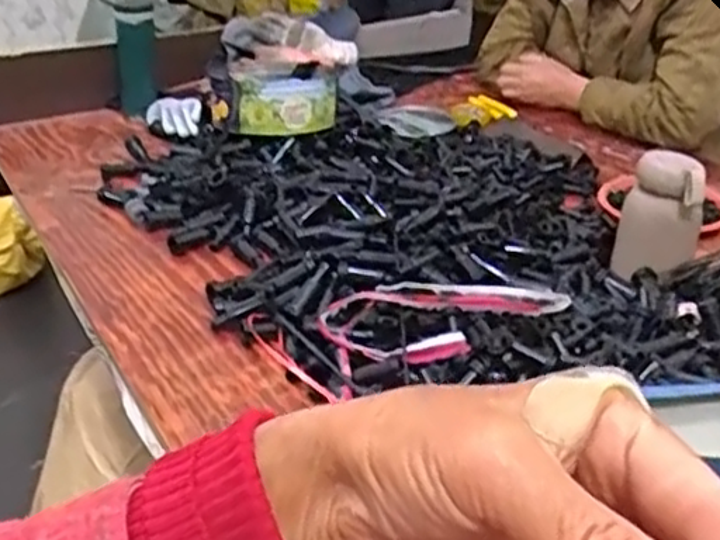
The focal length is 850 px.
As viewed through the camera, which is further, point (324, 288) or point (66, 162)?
point (66, 162)

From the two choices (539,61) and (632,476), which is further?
(539,61)

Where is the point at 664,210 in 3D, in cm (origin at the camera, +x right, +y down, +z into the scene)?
(32.1, -6.3, 90.8)

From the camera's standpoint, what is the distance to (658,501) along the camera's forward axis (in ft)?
0.701

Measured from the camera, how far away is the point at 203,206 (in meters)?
1.105

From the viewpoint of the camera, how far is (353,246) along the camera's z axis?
91.2cm

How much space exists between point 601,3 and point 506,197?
2.060 ft

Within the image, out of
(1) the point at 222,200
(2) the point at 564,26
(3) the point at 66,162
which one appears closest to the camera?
(1) the point at 222,200

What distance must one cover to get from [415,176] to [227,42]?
68.6 cm

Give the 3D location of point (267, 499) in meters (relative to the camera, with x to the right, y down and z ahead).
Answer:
(-0.028, 0.069, 0.256)

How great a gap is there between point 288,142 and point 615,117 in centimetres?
57.8

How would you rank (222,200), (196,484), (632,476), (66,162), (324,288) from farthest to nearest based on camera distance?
(66,162) → (222,200) → (324,288) → (196,484) → (632,476)

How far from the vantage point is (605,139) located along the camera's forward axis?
4.851 feet

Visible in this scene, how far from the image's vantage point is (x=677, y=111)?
53.60 inches

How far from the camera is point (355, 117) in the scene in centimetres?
146.7

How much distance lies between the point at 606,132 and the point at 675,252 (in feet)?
2.020

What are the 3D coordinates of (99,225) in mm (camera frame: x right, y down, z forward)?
(-348, -59, 1131)

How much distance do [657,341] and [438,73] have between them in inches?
44.75

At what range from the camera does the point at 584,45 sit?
157.9cm

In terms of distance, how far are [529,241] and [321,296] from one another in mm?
303

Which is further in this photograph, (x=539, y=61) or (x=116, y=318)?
(x=539, y=61)

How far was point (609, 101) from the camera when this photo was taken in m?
1.502

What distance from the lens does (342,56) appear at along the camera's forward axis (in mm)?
1714
